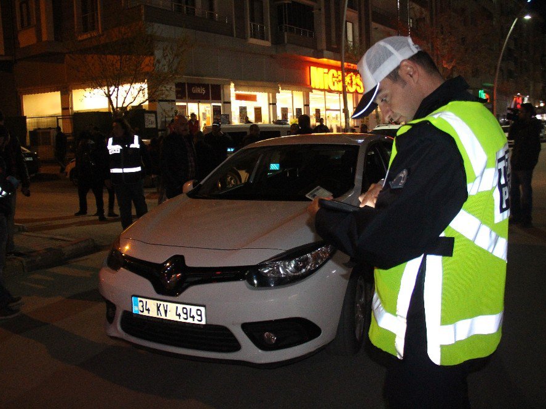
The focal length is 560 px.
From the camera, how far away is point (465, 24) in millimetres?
53481

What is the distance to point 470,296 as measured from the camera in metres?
1.70

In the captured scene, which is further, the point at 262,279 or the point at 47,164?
the point at 47,164

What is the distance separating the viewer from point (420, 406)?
172 centimetres

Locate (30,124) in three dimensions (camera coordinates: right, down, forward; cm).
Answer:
(-1180, -387, 2750)

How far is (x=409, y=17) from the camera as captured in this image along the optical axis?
46.0 m

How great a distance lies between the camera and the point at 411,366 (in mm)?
1730

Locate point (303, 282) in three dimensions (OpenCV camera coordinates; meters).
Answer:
(0.19, 0.50, 3.60)

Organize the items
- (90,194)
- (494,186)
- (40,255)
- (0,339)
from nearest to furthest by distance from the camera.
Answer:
1. (494,186)
2. (0,339)
3. (40,255)
4. (90,194)

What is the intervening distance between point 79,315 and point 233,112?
79.2 ft

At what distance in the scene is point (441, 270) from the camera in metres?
1.66

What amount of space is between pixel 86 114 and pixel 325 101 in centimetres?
1751

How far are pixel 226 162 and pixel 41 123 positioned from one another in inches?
946

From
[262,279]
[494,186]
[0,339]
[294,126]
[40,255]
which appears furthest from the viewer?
[294,126]

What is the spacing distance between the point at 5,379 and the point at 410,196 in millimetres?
3546

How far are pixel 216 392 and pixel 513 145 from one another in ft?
23.7

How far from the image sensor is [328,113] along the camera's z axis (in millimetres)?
38184

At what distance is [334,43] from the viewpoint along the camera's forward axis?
35683 millimetres

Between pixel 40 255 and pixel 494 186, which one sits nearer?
pixel 494 186

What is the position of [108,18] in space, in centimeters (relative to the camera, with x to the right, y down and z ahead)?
(-673, -764, 2313)

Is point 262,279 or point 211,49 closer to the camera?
point 262,279

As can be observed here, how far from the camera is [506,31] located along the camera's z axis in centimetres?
6503

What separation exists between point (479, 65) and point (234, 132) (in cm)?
3601
